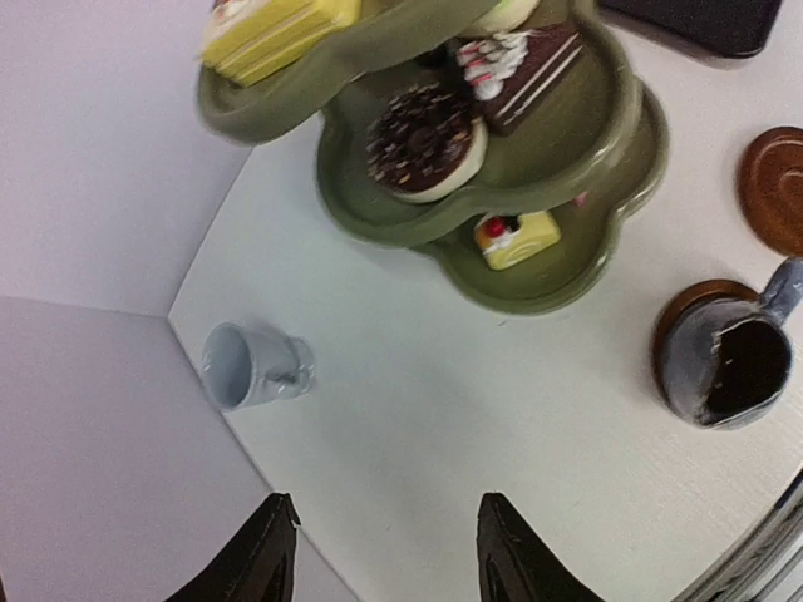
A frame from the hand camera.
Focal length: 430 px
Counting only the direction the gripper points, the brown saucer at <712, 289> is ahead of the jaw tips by 17.2 centimetres.
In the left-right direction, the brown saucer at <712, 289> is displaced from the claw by 23.9 centimetres right.
